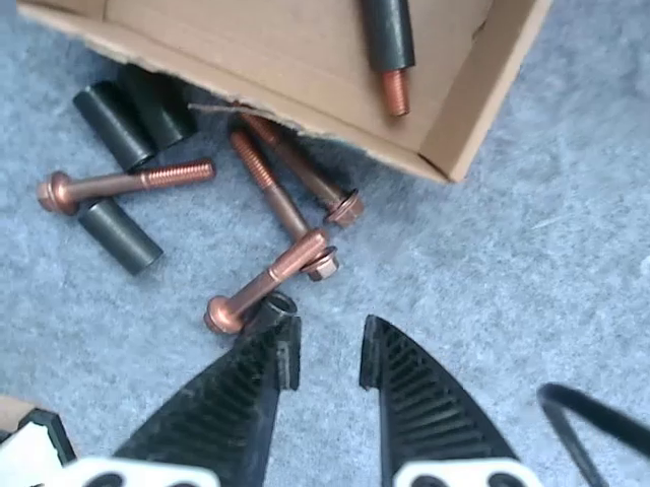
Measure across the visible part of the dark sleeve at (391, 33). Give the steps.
True span ≈ 1.8 cm
Edges: (366, 37), (412, 31)
Apparent span = √((412 − 366)² + (37 − 31)²) = 46 px
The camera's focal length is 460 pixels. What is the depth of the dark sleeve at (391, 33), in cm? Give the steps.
Distance = focal length × true span / apparent span = 460 × 1.8 / 46 = 18.0 cm
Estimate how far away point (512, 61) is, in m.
0.141
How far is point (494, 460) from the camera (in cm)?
7.9
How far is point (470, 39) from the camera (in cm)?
18.5
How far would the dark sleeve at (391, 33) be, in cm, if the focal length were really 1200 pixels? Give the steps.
Distance = focal length × true span / apparent span = 1200 × 1.8 / 46 = 47.0 cm
